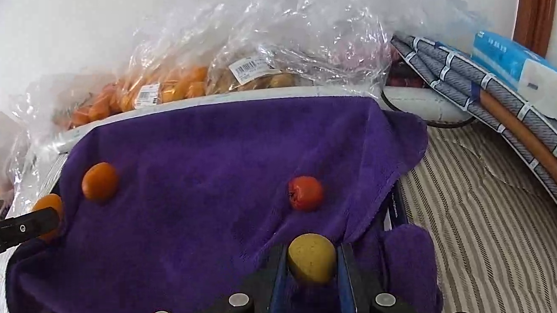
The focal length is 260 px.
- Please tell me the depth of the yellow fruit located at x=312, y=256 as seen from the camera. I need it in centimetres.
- roughly 10.7 cm
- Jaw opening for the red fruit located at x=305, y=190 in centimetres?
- roughly 2.3 cm
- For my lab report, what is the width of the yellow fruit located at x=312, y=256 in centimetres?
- roughly 2.1 cm
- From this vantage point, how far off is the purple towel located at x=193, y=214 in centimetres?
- roughly 17.3 cm
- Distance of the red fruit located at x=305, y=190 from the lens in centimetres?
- roughly 16.3 cm
